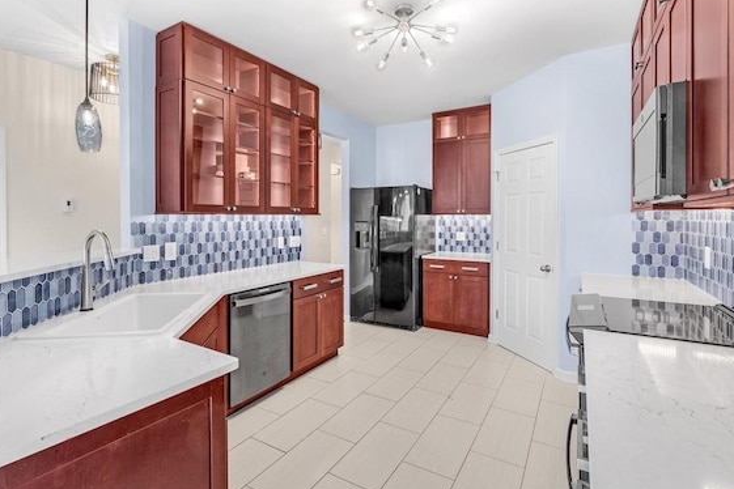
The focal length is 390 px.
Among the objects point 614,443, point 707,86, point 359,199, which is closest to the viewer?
point 614,443

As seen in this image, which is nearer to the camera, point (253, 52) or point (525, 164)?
point (253, 52)

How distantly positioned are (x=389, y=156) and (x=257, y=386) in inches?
147

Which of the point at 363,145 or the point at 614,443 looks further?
the point at 363,145

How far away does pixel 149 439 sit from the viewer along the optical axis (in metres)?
1.07

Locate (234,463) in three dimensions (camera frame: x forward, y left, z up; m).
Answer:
(2.16, 0.74, -1.22)

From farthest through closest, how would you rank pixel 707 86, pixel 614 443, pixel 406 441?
pixel 406 441
pixel 707 86
pixel 614 443

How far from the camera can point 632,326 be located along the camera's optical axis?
1863 mm

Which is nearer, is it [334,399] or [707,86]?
[707,86]

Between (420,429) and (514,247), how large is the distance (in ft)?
7.13

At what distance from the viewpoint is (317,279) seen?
3.43 m

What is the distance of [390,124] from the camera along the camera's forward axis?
5.45m

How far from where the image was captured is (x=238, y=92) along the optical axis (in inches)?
116

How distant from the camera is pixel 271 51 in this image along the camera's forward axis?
9.99ft

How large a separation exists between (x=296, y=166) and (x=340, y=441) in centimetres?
229

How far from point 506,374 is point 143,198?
3235mm

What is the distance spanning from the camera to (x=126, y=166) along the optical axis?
2558 mm

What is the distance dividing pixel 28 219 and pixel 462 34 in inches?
150

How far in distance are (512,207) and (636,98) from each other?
1579 mm

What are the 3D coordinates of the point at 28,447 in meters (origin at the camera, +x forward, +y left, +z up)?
(0.81, 0.73, -0.44)

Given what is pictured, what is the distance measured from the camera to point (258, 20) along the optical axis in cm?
258

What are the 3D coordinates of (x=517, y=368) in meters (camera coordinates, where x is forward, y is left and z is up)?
(3.63, -1.35, -1.11)

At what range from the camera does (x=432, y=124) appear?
16.4 feet
